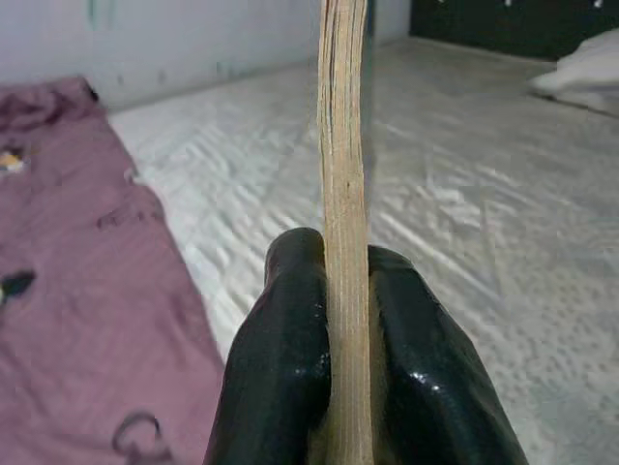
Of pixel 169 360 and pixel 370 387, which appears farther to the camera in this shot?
pixel 169 360

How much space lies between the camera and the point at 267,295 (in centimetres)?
7.1

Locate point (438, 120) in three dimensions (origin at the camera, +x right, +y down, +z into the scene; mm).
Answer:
(316, -273, 964)

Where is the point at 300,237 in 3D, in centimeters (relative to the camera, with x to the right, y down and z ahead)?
(-0.2, 0.2, 9.0)

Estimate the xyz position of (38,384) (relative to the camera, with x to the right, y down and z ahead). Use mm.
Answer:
(-301, 169, 432)

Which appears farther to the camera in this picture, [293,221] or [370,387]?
[293,221]

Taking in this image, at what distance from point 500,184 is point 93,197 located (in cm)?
75.9

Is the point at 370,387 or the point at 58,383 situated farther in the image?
the point at 58,383

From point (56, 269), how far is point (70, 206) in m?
0.174

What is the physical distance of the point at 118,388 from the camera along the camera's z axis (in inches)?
16.27

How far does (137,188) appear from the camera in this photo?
75.4 centimetres

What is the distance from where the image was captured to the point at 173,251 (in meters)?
0.606

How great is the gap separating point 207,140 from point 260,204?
332 mm

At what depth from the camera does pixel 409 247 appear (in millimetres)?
601

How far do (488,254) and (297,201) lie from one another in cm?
33.6

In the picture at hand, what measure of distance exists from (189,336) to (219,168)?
46.8 cm

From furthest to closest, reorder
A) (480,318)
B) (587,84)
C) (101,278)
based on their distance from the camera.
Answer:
(587,84), (101,278), (480,318)

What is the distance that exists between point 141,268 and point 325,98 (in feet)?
1.805

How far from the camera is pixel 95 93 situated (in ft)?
3.612

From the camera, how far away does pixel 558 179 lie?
28.44 inches

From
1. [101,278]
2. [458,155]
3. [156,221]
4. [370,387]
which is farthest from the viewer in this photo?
[458,155]

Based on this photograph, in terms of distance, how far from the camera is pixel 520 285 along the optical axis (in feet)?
1.726

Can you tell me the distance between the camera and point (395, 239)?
24.34 inches
